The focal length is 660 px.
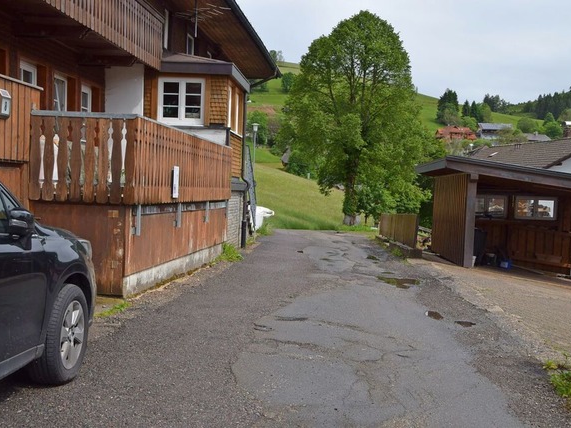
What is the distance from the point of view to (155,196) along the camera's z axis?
1014 cm

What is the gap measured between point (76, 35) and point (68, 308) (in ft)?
27.8

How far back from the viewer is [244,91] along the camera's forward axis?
21191mm

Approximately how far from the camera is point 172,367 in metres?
6.11

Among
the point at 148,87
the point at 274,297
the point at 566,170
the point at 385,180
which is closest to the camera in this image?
the point at 274,297

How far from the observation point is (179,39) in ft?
64.1

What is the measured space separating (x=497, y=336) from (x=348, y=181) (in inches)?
1465

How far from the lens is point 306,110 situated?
145 ft

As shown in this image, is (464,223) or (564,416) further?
(464,223)

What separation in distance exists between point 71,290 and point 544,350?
5.60 metres

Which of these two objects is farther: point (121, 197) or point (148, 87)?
point (148, 87)

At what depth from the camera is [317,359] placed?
6.82 meters

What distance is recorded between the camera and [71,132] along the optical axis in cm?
903

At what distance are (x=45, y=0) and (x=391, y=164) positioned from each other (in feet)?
115

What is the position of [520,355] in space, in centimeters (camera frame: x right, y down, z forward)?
(270, 162, 759)

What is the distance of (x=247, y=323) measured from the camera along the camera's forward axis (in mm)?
8394

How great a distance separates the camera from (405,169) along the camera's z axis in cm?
4515

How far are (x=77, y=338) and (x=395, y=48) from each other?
4192 centimetres

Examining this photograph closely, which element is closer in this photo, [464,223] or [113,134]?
[113,134]

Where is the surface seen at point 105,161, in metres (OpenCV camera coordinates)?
(-2.47, -0.72, 9.03)

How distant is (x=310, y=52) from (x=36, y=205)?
126 feet

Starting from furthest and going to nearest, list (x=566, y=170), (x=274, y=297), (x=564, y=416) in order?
(x=566, y=170) > (x=274, y=297) > (x=564, y=416)

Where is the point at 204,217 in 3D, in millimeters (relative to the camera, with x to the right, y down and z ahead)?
(-1729, 75, 14046)
